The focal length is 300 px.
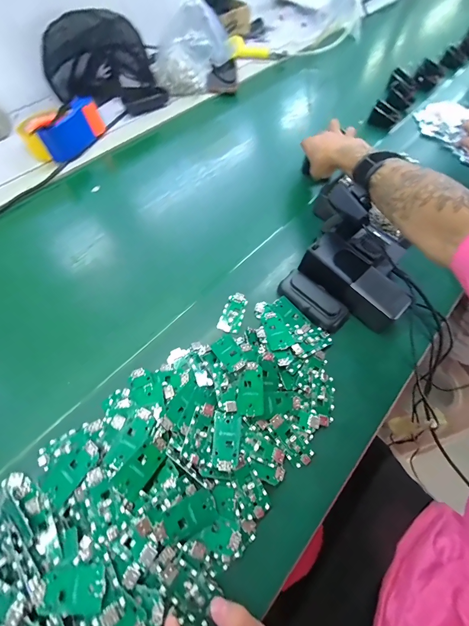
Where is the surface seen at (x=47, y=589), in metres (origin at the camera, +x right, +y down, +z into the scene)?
(-0.169, 0.249, 0.272)

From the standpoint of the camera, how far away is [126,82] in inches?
30.56

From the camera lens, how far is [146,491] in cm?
31.6

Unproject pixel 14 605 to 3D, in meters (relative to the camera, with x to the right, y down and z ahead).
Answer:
(-0.190, 0.254, 0.262)

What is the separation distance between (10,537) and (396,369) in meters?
0.49

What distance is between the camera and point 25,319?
691mm

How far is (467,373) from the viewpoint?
27.50 inches

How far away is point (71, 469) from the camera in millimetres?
317

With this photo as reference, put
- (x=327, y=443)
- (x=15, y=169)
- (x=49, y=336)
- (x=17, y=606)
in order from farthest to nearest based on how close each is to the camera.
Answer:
(x=49, y=336), (x=15, y=169), (x=327, y=443), (x=17, y=606)

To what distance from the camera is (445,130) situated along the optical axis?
0.69m

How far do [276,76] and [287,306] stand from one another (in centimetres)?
86.9

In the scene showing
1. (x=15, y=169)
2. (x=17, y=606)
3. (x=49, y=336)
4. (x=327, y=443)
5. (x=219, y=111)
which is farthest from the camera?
(x=219, y=111)

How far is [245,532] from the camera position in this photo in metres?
0.32

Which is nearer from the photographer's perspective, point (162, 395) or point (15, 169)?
point (162, 395)

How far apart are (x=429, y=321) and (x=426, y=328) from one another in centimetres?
1.4

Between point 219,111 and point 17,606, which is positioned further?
point 219,111

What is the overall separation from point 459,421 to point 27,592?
0.89 metres

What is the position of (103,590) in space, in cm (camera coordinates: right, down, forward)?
(-11.7, 24.6, 26.8)

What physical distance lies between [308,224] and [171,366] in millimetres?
410

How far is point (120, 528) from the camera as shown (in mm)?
295

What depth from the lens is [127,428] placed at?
33.4cm

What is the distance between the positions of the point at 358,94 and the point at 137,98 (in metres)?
0.86

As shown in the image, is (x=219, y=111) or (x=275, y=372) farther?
(x=219, y=111)
